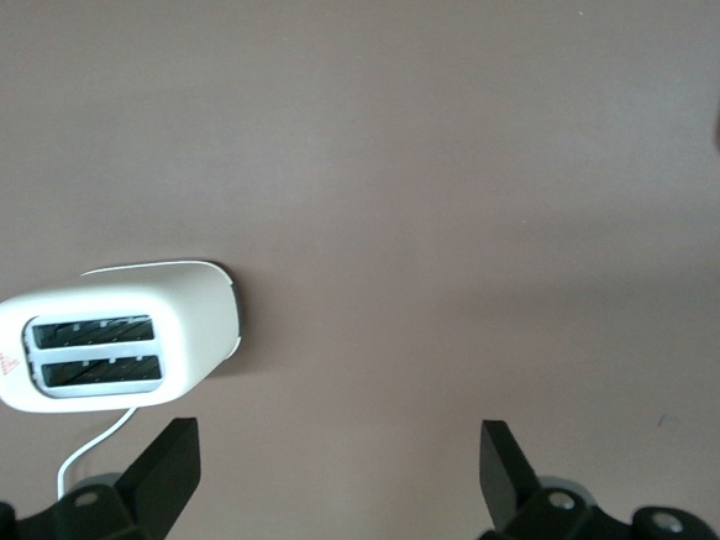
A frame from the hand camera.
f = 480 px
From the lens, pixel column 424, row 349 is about 615 mm away.
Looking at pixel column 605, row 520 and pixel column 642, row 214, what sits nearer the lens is pixel column 605, row 520.
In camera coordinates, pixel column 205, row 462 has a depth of 668 mm.
